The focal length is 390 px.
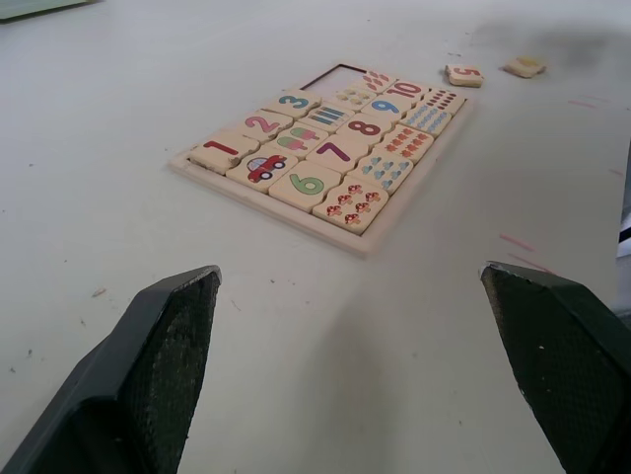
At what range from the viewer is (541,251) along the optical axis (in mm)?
188

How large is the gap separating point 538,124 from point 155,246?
0.274 m

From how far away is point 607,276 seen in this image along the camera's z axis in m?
0.179

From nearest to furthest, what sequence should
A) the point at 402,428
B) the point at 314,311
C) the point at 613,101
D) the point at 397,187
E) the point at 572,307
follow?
the point at 572,307 → the point at 402,428 → the point at 314,311 → the point at 397,187 → the point at 613,101

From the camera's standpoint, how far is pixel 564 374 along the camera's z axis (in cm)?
6.9

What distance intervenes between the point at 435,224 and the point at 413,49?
25.4 centimetres

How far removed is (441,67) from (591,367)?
0.346 m

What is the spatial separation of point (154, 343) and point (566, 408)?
0.073 metres

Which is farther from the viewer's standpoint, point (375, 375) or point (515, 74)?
point (515, 74)

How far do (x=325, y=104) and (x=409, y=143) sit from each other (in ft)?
0.232

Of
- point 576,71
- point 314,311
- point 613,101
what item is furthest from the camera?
point 576,71

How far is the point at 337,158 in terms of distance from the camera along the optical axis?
0.741 feet

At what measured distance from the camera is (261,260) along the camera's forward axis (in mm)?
172

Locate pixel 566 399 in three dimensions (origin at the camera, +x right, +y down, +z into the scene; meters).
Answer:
(0.045, 0.030, 0.069)

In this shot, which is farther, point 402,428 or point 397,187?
point 397,187

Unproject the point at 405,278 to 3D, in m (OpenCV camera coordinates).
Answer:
(0.040, 0.019, 0.170)

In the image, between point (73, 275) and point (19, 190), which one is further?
point (19, 190)

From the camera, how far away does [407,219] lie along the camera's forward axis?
19.8 cm

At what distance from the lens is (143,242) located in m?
0.174

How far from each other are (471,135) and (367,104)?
0.249ft

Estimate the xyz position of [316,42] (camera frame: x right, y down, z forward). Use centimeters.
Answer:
(0.3, -18.5, 37.3)

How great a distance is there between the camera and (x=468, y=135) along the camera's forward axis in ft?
0.869

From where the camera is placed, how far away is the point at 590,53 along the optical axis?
39.7 cm
